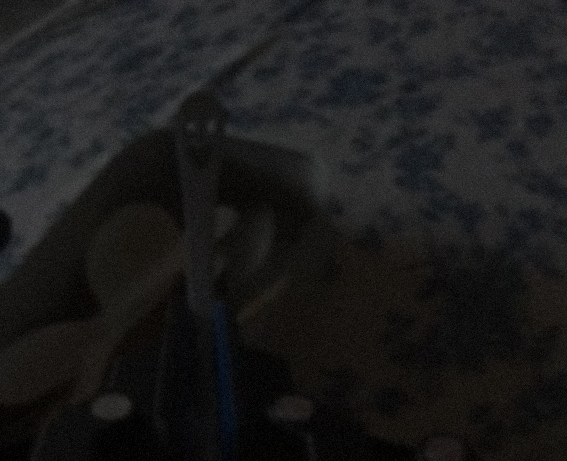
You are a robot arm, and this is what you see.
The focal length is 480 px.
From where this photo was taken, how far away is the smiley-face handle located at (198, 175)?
approx. 13.5 centimeters
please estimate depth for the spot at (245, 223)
approx. 26.8 centimeters
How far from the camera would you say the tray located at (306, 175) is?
approx. 24.1 centimeters
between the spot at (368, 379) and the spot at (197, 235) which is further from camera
the spot at (368, 379)
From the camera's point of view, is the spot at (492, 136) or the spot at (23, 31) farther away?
the spot at (23, 31)
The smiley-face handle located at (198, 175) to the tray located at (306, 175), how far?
approx. 11.2 centimeters
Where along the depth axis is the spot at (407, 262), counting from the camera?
approx. 25.8 centimeters
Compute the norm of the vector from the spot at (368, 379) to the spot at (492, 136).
approx. 20.2 centimeters
